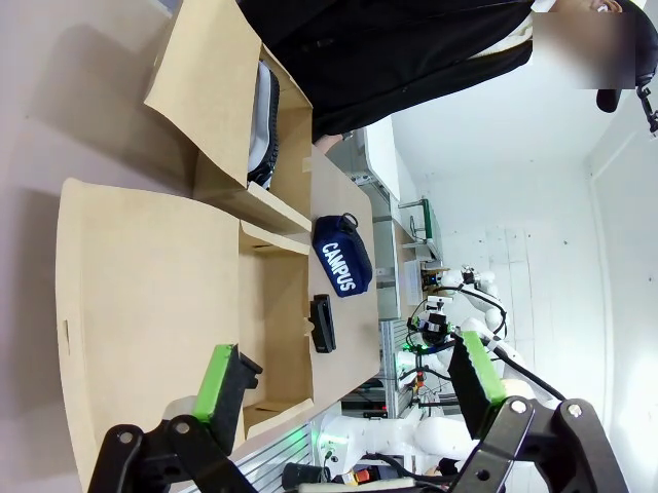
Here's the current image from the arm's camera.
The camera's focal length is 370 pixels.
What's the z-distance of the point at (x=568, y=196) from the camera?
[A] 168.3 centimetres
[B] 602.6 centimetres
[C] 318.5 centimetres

[C] 318.5 centimetres

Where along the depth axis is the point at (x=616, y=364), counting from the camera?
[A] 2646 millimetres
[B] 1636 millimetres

[A] 2646 millimetres

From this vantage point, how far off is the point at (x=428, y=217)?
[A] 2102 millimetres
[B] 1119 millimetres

[A] 2102 millimetres

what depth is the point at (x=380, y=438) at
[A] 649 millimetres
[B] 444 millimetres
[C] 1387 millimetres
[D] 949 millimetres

[D] 949 millimetres

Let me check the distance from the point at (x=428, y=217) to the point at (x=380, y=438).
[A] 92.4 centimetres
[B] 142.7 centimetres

[B] 142.7 centimetres

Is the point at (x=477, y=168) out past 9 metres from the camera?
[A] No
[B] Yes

[A] No

